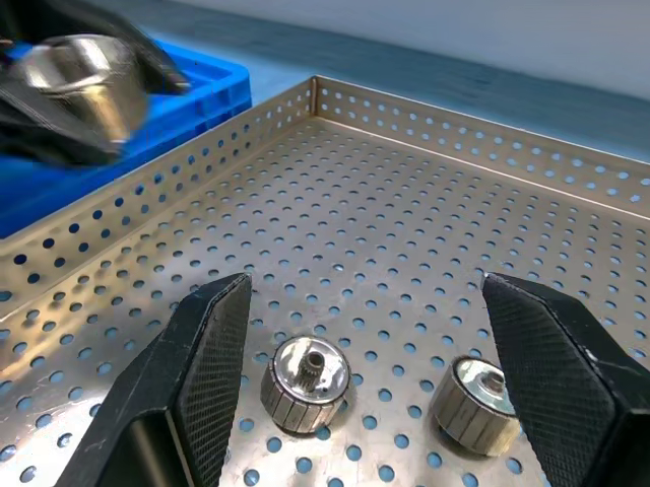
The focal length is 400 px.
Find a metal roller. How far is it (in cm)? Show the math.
Position in the image: (306, 380)
Opposite edges: (282, 428), (326, 341)
Span in the image = sqrt((326 - 282)^2 + (428 - 341)^2) = 97 px
Actual span ≈ 4.1 cm
Distance from the camera = focal length * actual span / span in the image = 400 * 4.1 / 97 = 16.9 cm
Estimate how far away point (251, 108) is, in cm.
33.2
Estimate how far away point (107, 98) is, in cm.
11.6
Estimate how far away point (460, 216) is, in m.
0.285
